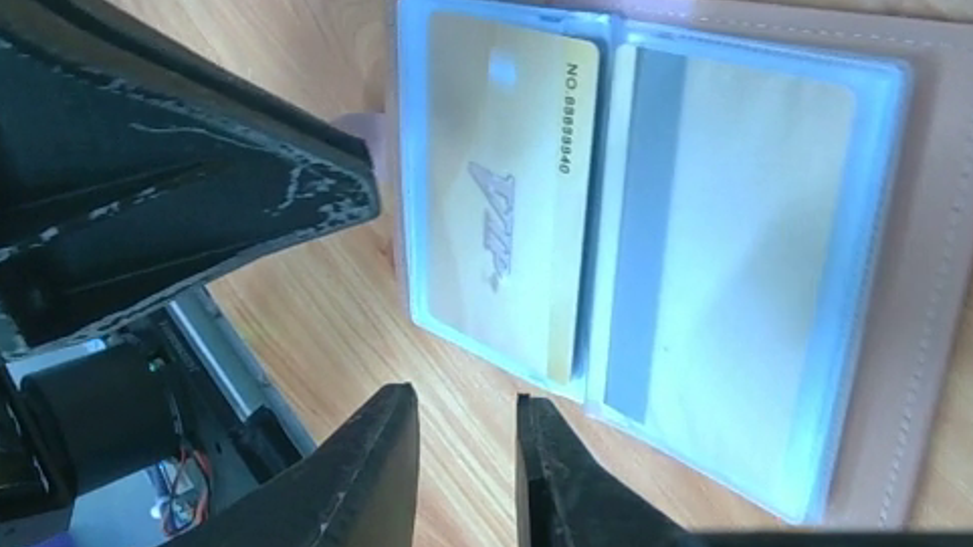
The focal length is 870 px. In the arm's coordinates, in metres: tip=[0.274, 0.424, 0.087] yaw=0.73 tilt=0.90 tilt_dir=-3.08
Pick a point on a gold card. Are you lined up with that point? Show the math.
Gold card: pixel (515, 75)
Where the gripper would land if lowered vertically: (673, 310)
Gap right in the image ~ -0.046 m
Gap up in the image ~ 0.046 m
Image right, in the arm's axes = (cos(yaw), sin(yaw)) = (cos(0.73), sin(0.73)) = (0.745, 0.667)
Image up, in the arm's axes = (-sin(yaw), cos(yaw)) = (-0.667, 0.745)
Move = gap right * image right + gap up * image up = -0.046 * (0.745, 0.667) + 0.046 * (-0.667, 0.745) = (-0.065, 0.004) m
Target = tip + move = (0.274, 0.424) + (-0.065, 0.004) = (0.209, 0.428) m
Length of the move = sqrt((-0.065)**2 + 0.004**2) = 0.065 m
Lined up (within 0.02 m)? 0.065 >= 0.02, so no
